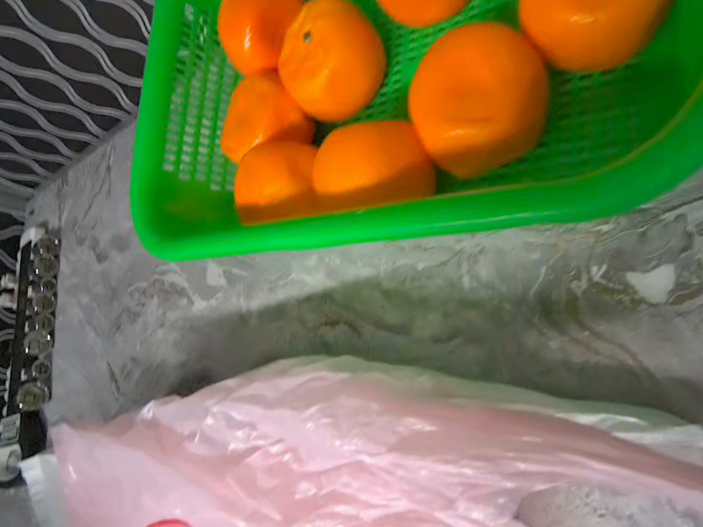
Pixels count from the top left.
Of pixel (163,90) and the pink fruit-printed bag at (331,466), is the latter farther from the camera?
no
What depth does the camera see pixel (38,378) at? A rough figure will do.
62 cm
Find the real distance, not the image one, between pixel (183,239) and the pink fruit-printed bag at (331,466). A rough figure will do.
17 cm
